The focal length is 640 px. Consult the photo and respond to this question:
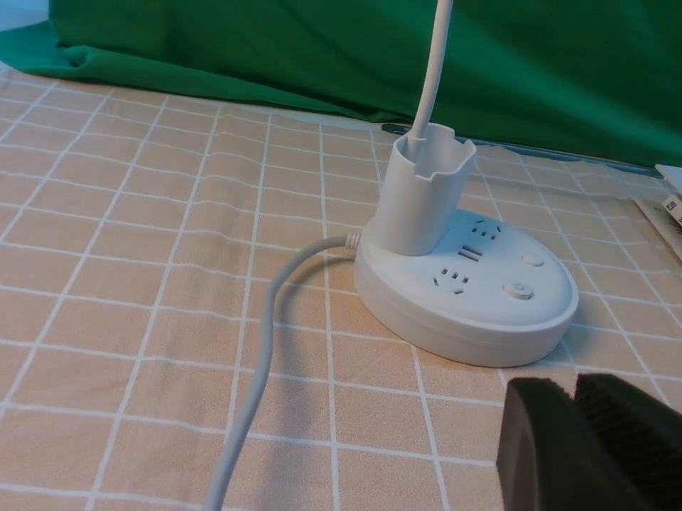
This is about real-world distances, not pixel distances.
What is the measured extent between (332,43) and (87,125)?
0.788 feet

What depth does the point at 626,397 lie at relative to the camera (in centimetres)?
10.7

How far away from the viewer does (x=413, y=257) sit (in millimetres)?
380

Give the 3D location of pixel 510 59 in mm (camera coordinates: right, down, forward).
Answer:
(162, -189, 625)

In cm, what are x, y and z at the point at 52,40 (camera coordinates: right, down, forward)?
(-29.3, -21.9, 65.1)

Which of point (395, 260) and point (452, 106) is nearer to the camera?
point (395, 260)

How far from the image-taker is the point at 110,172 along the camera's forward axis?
460 millimetres

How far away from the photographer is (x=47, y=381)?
0.292 meters

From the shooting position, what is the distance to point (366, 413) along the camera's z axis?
1.029 ft

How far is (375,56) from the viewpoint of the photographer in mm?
617

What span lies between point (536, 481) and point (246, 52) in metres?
0.588

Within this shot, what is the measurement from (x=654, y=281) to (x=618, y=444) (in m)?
0.421

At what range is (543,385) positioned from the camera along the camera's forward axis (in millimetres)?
111

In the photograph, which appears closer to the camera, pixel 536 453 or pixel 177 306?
pixel 536 453

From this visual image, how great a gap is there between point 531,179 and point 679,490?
529mm

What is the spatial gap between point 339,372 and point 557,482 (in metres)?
0.247

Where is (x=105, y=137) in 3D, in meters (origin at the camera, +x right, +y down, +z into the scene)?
(-0.186, -0.094, 0.506)

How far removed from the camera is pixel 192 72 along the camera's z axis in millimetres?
606

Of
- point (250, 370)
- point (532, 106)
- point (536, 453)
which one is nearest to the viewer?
point (536, 453)

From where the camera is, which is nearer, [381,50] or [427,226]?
[427,226]

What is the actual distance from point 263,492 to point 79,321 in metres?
0.137

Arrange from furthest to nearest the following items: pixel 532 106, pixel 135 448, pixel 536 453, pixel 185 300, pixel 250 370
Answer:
pixel 532 106 > pixel 185 300 > pixel 250 370 > pixel 135 448 > pixel 536 453

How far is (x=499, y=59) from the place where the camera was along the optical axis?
62.3cm
